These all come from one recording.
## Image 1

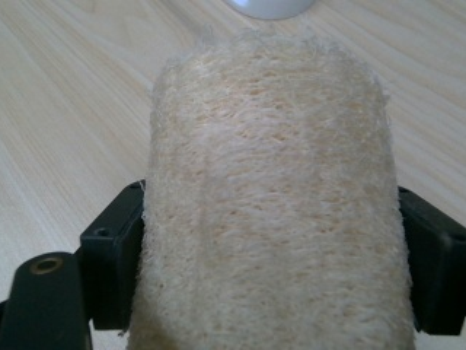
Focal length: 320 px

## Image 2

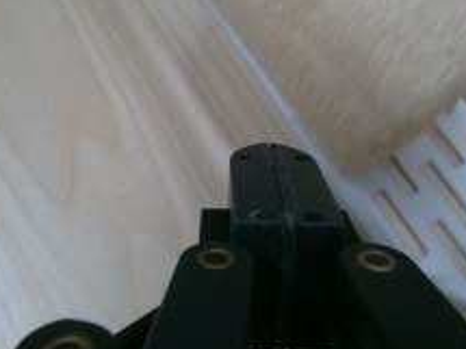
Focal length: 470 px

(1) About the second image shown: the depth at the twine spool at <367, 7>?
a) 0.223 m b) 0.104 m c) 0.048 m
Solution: b
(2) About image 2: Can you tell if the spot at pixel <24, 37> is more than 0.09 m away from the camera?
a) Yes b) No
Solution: a
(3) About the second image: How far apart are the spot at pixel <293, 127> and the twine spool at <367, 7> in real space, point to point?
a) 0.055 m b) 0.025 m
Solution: a
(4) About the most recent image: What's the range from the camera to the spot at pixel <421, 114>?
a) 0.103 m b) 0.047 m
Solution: a
